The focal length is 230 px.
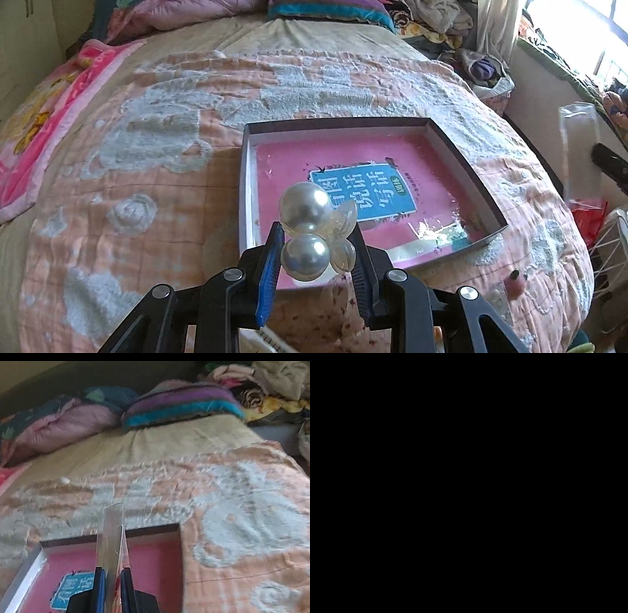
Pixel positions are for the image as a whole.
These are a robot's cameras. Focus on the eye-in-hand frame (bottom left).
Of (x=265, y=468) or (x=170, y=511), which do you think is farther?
(x=265, y=468)

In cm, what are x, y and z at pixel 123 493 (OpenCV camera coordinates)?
(-8.5, 1.8, 62.0)

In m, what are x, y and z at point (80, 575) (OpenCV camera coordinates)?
(-0.131, 0.159, 0.378)

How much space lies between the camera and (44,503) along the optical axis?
2.149ft

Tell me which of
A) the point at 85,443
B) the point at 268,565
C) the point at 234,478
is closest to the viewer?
the point at 268,565

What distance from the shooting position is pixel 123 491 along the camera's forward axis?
2.063 feet

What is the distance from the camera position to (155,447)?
90.3 cm

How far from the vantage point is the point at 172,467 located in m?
0.692

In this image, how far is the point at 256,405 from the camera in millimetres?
1366

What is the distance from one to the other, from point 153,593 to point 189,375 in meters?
1.884

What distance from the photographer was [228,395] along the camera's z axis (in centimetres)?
115.0

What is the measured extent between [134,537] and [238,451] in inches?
16.89

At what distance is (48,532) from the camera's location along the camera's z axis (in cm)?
51.8

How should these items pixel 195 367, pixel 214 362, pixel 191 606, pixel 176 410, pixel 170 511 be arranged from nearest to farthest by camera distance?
pixel 191 606 < pixel 170 511 < pixel 176 410 < pixel 214 362 < pixel 195 367

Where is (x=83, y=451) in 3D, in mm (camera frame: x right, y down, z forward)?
(-358, -188, 1131)

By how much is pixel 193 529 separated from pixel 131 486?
27.0 centimetres

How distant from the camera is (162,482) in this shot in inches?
24.94

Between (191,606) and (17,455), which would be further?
(17,455)

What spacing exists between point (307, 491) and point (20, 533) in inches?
28.88

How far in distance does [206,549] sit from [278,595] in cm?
15.1

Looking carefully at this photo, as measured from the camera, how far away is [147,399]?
3.897 feet

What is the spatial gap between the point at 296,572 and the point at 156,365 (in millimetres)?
1916

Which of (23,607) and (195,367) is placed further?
(195,367)
